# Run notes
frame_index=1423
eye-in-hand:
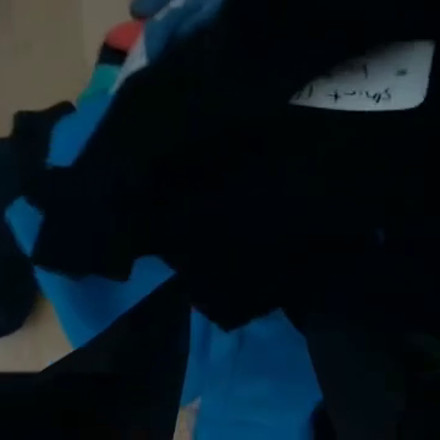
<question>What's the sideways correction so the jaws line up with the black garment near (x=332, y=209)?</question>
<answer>Right by 23 mm</answer>
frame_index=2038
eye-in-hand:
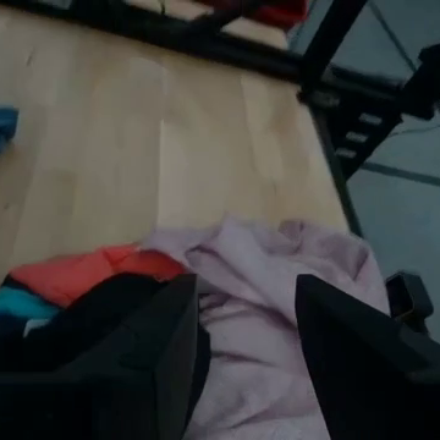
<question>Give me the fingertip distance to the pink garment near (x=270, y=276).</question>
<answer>220 mm</answer>
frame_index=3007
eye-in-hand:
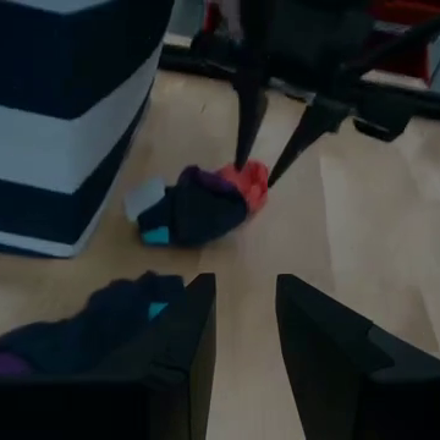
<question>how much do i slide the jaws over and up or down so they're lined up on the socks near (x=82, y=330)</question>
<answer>Left by 104 mm, down by 113 mm</answer>
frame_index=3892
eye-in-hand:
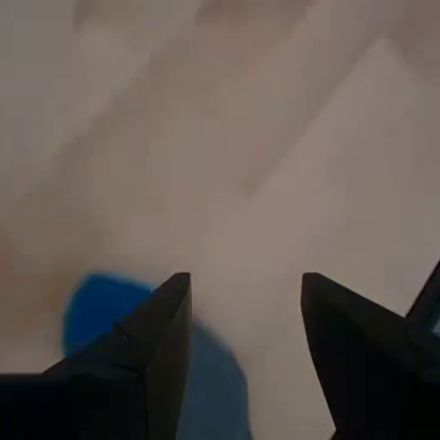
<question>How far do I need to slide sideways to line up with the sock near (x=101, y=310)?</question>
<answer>Left by 64 mm</answer>
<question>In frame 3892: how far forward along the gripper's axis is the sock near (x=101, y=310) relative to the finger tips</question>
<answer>69 mm</answer>
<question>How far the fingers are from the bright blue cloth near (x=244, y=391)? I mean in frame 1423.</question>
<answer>37 mm</answer>
